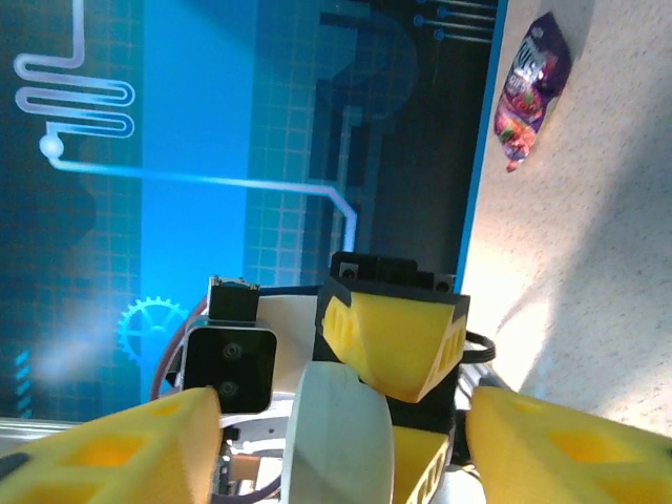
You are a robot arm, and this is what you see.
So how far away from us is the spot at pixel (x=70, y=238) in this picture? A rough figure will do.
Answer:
~76cm
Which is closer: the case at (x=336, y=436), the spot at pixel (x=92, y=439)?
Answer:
the spot at pixel (x=92, y=439)
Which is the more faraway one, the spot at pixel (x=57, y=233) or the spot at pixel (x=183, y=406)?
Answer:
the spot at pixel (x=57, y=233)
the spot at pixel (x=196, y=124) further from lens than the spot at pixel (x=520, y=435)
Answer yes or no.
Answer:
yes
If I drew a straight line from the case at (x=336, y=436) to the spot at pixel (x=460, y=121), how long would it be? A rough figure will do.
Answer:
~75cm
